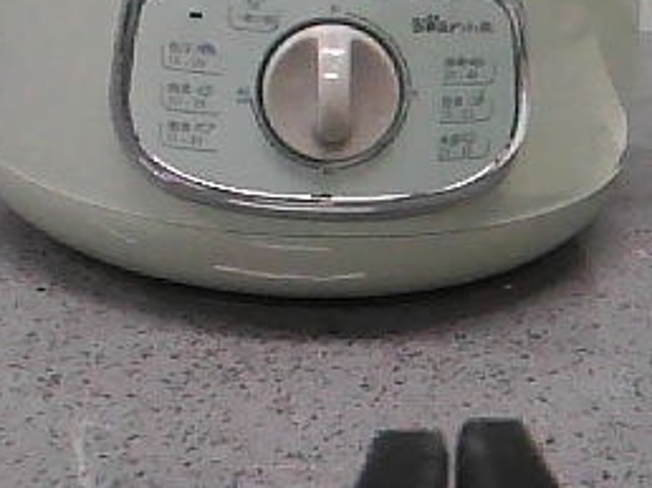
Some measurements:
Query: Is the round dial @ [332, 84] more than 7 cm wide, edge to edge? Yes or no?
Result: no
Query: What's the range from the camera to the round dial @ [332, 84]? Round it. Tell me briefly.
Result: Somewhere near 34 cm.
